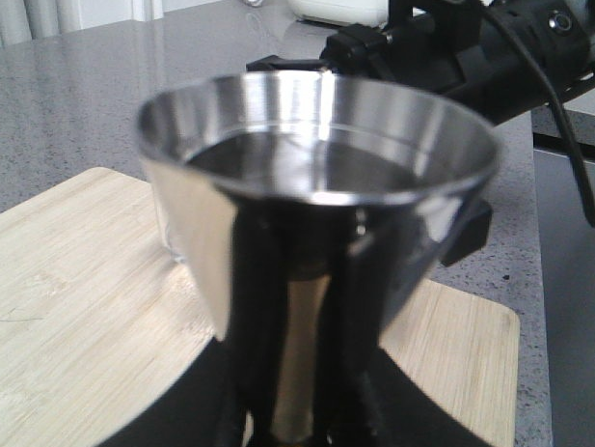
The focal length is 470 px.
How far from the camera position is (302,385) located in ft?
0.25

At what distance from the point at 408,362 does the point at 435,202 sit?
0.17m

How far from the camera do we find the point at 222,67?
608 millimetres

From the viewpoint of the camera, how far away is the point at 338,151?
0.343ft

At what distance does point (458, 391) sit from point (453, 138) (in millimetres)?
149

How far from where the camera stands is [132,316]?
220 mm

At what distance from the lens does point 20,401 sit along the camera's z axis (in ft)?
0.59

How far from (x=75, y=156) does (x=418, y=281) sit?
354 millimetres

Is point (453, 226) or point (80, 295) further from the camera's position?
point (80, 295)

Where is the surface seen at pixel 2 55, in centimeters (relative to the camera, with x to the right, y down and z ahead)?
(-34.5, -19.6, 55.1)

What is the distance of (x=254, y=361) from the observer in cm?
7.5

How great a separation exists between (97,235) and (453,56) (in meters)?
0.20

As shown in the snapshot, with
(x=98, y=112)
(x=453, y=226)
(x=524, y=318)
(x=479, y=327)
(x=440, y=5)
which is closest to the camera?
(x=453, y=226)

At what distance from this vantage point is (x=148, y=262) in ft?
0.82

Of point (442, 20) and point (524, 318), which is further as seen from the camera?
point (524, 318)

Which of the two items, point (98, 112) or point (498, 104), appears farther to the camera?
point (98, 112)

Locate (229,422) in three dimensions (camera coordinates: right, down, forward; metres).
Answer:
(-0.010, 0.029, 0.072)

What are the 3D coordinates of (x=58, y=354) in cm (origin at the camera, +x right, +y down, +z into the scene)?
(-9.8, 5.3, 19.8)

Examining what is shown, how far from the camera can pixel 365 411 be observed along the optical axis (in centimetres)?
7.4

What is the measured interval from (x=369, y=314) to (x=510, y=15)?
0.676 feet

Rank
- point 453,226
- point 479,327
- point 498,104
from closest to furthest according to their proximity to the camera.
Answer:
1. point 453,226
2. point 498,104
3. point 479,327

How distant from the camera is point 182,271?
0.25m

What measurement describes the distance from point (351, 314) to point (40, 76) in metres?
0.55
